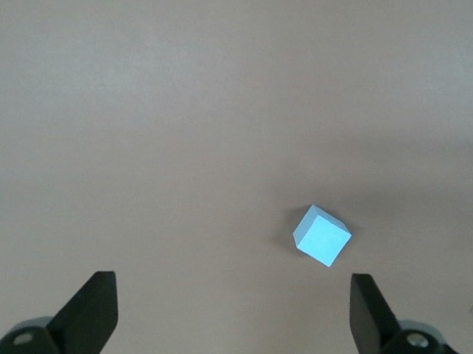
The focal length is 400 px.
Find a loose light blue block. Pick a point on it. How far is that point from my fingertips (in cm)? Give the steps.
Where the fingertips would meet: pixel (233, 296), depth ≈ 16.4 cm
Loose light blue block: pixel (323, 235), depth ≈ 58.6 cm
Forward = object depth - fingertip depth = 58.6 - 16.4 = 42.2 cm
Right of the fingertips ≈ 10.6 cm
Down from the fingertips ≈ 6.9 cm
Distance = √(forward² + right² + down²) = √(42.2² + 10.6² + 6.9²) = 44.1 cm
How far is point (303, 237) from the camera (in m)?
0.587
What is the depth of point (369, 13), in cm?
61.1
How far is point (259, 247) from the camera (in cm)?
65.3
